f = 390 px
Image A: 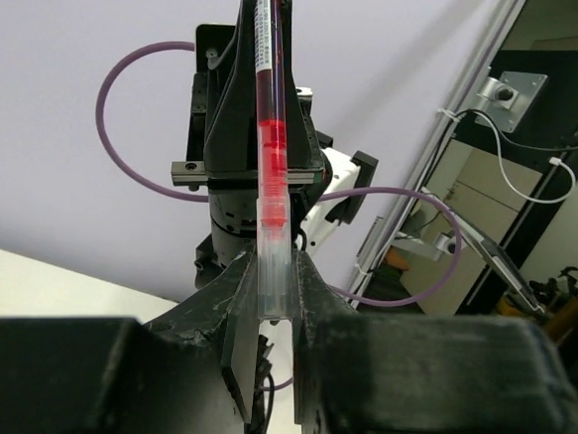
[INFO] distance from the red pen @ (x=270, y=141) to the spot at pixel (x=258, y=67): 2.7 cm
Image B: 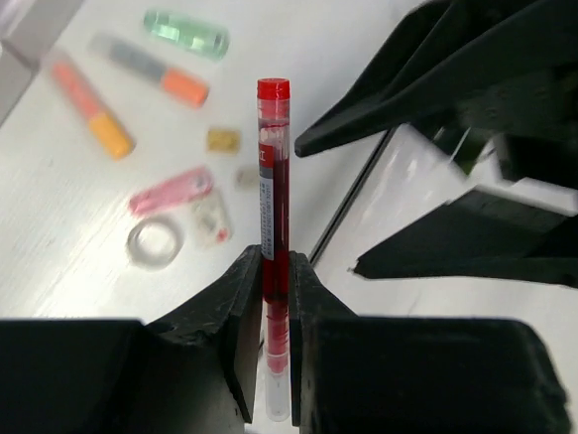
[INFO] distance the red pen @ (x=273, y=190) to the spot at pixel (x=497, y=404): 9.7 cm
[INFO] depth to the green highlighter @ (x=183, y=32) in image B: 40.1 cm
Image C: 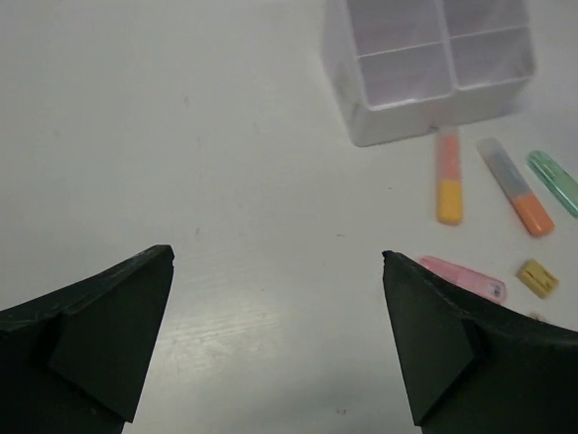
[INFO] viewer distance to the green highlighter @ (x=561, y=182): 41.5 cm
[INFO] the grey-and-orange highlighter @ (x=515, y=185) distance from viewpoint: 40.6 cm
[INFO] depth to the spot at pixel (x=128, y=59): 46.0 cm
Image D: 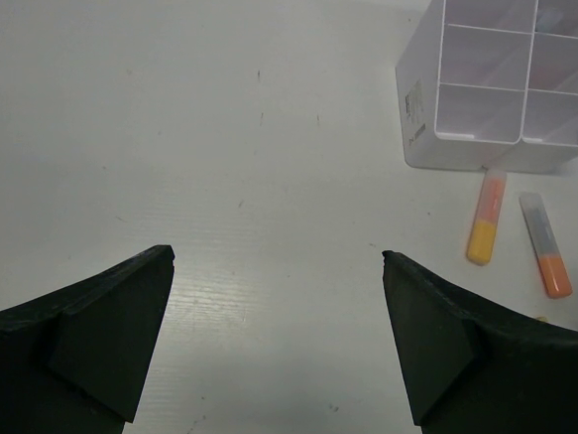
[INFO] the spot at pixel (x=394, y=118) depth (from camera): 45.5 cm
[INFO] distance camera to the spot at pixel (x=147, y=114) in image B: 40.3 cm
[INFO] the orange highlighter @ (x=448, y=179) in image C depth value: 40.6 cm
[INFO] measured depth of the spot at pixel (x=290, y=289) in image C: 37.2 cm
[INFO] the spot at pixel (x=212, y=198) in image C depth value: 40.2 cm
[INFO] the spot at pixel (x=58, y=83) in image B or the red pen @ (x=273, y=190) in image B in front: the red pen @ (x=273, y=190) in image B
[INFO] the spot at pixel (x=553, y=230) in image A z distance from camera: 369.6 cm
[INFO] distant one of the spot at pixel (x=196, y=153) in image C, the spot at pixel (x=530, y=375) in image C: the spot at pixel (x=196, y=153) in image C
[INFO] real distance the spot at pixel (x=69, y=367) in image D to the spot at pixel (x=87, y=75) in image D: 41.6 cm
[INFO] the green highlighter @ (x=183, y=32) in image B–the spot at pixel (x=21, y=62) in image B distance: 15.2 cm
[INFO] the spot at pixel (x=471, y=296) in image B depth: 53.1 cm
